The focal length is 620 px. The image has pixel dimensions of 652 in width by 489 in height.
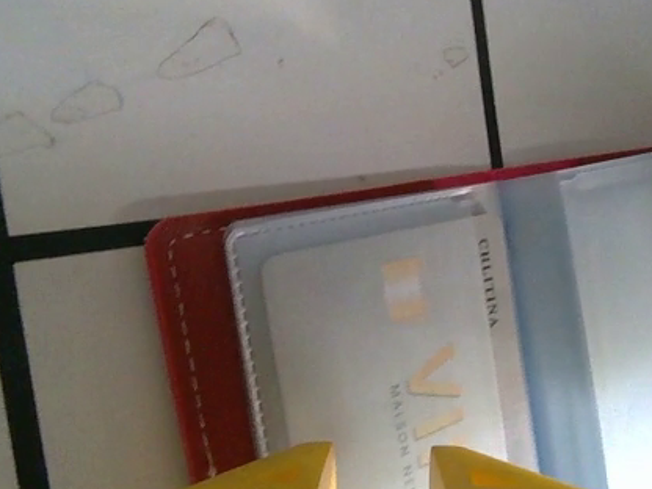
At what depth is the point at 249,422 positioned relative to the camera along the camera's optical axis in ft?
0.335

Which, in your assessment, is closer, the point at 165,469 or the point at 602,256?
the point at 165,469

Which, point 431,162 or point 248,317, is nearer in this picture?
point 248,317

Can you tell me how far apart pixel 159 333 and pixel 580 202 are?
0.093 metres

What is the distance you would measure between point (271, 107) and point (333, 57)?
0.017 metres

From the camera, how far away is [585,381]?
13.2 centimetres

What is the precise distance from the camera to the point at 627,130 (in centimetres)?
16.1

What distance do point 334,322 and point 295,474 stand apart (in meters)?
0.031

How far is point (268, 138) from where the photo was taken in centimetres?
11.2

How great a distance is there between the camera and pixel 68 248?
0.314 ft

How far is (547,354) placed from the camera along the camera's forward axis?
12.7cm

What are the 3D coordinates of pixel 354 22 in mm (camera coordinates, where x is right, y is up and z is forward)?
(6, 43, 121)

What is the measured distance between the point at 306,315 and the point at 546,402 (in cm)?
5.8

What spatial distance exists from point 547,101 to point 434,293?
0.064 meters

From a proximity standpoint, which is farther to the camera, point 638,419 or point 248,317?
point 638,419

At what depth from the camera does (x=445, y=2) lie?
5.21 inches

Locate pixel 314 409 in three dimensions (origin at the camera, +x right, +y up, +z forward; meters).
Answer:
(-0.002, -0.028, 0.105)

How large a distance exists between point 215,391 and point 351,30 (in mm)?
72

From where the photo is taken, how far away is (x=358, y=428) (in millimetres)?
108

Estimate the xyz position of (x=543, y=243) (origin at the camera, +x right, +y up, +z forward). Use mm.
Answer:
(46, 0, 128)

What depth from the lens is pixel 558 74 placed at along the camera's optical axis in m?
0.149
